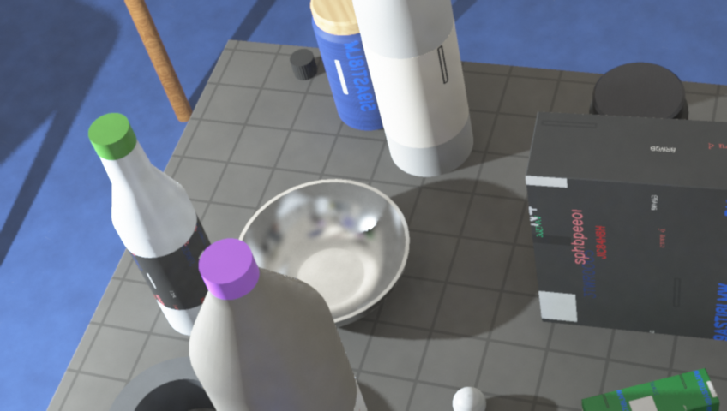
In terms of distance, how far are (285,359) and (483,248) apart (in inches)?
14.26

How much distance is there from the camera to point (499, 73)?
3.697ft

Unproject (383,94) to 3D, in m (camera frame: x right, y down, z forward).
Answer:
(0.017, -0.092, 0.999)

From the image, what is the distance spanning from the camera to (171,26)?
2.165 meters

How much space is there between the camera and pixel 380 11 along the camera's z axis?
3.016ft

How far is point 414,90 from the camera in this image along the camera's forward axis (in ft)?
3.206

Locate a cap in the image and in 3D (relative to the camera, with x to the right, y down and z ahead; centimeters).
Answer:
(303, 64), at (-5.7, -13.5, 115.2)

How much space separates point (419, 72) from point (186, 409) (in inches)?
12.96

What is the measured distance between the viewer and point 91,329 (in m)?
1.030

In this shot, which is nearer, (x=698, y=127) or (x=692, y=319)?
(x=698, y=127)

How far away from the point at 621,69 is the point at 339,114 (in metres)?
0.299

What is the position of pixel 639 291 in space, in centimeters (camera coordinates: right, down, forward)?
(20.5, 6.4, 88.8)

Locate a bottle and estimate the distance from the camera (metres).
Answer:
(153, 222), 0.892 metres

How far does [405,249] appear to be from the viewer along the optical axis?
96.7cm

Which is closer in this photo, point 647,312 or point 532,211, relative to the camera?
point 532,211

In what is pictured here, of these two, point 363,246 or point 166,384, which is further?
point 363,246

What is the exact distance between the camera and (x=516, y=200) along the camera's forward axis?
103.2 centimetres

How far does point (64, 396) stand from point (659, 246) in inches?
19.57

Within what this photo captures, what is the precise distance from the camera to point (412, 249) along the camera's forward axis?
1.020 metres
